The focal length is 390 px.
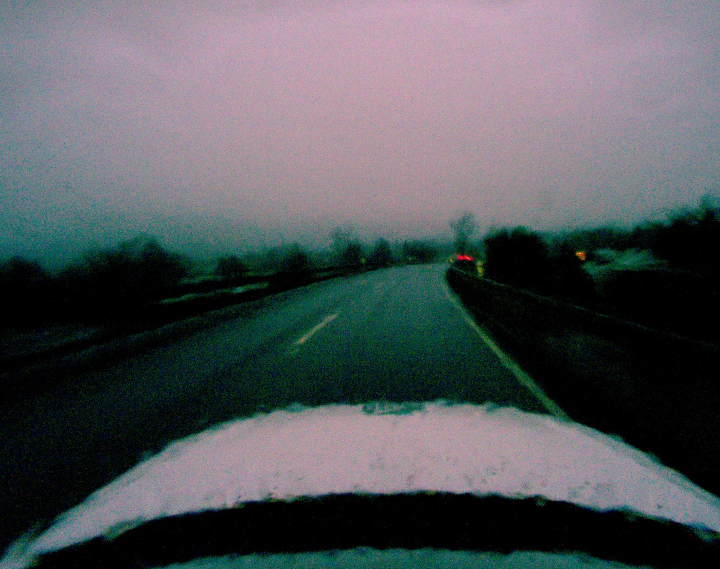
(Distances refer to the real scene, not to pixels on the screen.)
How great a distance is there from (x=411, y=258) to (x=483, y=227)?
4880 centimetres

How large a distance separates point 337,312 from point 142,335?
171 inches

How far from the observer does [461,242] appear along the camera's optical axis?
13177 millimetres

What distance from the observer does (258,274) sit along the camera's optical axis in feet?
50.8

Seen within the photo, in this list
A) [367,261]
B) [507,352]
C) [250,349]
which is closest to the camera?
[507,352]

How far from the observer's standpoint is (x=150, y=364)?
5.76 m

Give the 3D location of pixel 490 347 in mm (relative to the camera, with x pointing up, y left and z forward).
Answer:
(-1037, -2173, 6480)

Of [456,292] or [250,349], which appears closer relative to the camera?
[250,349]

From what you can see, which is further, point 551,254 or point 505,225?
point 505,225

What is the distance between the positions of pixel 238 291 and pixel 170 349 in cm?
993

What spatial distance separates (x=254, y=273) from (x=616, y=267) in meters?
12.2

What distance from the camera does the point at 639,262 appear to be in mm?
5904

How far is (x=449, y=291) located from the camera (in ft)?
50.0

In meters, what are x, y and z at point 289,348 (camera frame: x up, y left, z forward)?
(-1.03, 1.14, 6.66)

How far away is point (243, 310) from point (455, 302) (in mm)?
7779

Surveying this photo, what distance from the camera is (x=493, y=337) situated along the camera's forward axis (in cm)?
680

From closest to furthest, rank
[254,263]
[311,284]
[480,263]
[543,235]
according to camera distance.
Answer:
1. [480,263]
2. [254,263]
3. [311,284]
4. [543,235]

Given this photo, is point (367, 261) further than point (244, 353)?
Yes

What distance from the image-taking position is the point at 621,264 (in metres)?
6.20

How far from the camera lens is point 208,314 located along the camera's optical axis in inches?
413

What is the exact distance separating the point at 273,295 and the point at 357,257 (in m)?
22.1

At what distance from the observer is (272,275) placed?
17354 millimetres

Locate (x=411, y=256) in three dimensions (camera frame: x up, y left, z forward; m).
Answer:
(4.45, -8.34, 61.65)
